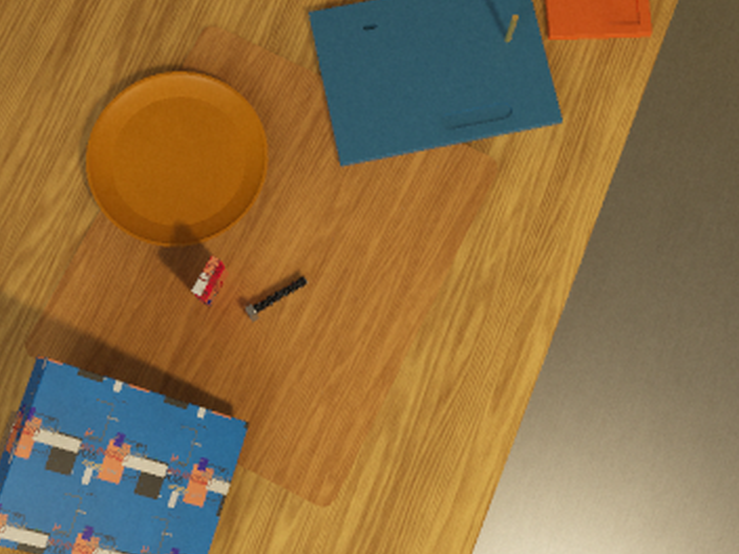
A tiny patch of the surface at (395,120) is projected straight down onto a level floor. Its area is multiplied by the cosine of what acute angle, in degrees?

0

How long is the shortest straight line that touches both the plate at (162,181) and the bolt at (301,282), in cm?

6.5

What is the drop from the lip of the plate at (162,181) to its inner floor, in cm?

0.9

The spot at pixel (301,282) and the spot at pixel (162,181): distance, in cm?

15.9

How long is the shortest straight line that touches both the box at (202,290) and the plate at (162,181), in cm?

2.6

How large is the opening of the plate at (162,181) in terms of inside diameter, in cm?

16.0

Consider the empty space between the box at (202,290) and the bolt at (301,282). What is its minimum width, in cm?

2.6

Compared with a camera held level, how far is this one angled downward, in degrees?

79

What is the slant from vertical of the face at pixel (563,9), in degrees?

90

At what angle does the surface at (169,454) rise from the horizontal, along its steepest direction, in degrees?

31

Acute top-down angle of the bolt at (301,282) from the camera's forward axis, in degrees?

54

